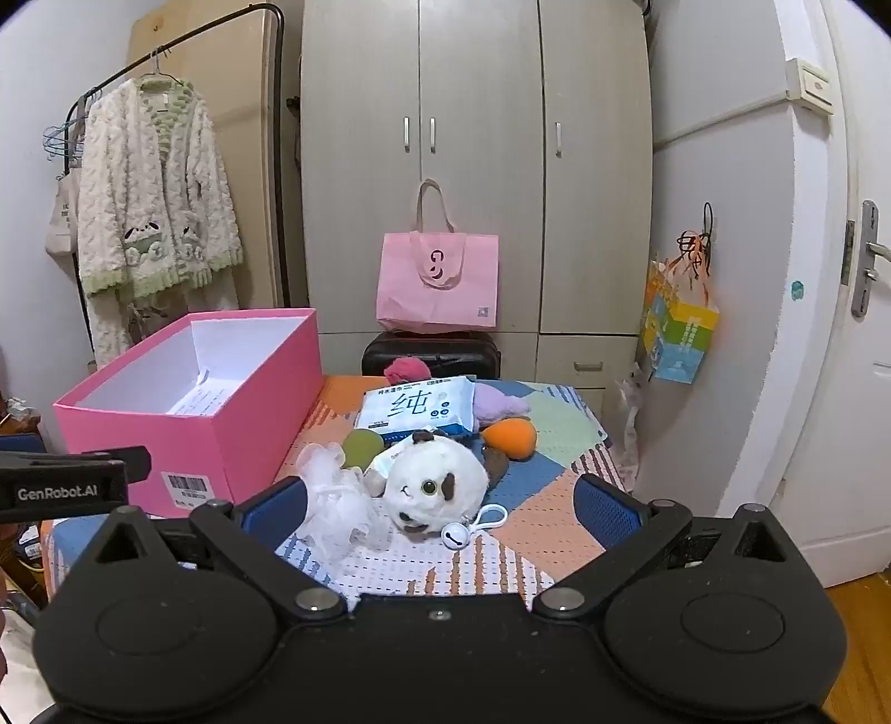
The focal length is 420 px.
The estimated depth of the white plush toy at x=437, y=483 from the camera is 28.9 cm.
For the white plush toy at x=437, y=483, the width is 7.5 cm.
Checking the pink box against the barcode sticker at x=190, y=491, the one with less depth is the barcode sticker.
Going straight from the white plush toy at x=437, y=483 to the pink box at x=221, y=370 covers 41.8 cm.
